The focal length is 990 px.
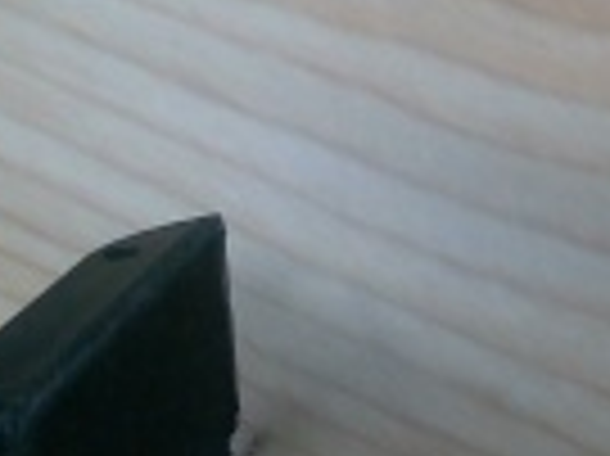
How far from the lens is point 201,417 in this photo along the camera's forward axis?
3.54 inches

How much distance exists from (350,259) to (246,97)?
28 millimetres

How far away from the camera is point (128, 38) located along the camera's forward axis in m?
0.14

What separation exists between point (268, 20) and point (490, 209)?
0.04 m

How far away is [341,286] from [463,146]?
2.4 cm

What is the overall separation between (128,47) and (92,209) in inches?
0.97

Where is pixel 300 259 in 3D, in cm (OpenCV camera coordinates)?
(0.0, 0.4, 12.0)

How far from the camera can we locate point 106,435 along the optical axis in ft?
0.25

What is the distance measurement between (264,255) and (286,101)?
0.87 inches

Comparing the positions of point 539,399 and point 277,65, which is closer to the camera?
point 539,399

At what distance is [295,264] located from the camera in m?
0.12

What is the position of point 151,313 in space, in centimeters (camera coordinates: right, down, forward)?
(-1.1, 0.7, 8.2)

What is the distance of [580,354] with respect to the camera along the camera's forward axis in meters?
0.11

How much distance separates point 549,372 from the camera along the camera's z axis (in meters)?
0.11

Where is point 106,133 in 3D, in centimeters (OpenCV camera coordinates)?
(-2.4, -1.2, 13.4)

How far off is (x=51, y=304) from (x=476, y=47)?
2.79 inches

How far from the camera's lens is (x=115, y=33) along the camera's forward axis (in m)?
0.14

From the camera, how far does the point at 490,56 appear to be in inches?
5.07

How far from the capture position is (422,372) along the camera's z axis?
0.11 m
